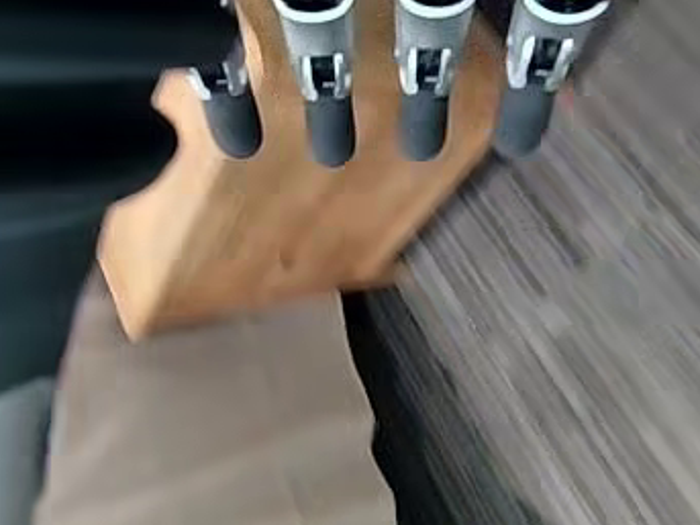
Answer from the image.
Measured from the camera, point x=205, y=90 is 15.0 cm away.
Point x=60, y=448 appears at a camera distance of 62.4 cm.
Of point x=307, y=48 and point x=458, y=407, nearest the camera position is point x=307, y=48.
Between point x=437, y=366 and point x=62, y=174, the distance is 82.9 cm.
